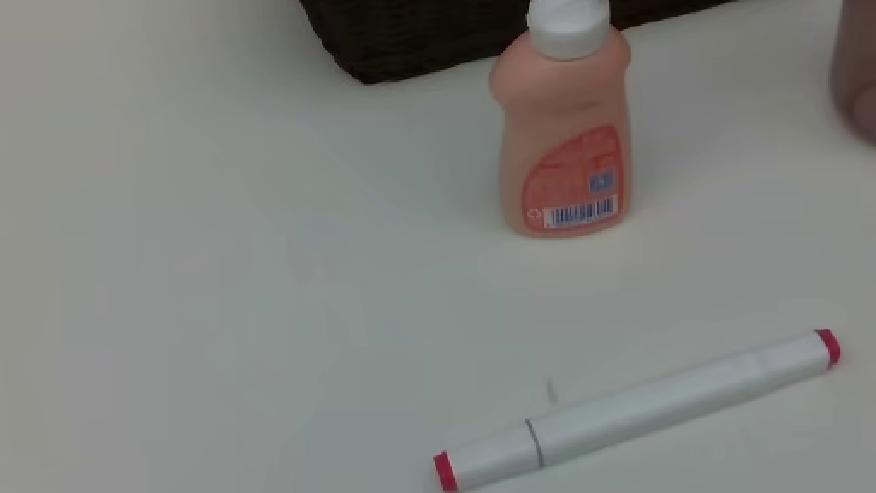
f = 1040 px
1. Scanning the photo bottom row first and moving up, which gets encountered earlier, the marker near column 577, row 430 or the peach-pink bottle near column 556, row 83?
The marker.
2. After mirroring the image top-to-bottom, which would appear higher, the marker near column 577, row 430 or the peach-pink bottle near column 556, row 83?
The marker.
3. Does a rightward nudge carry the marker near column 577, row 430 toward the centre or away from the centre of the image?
Away from the centre.
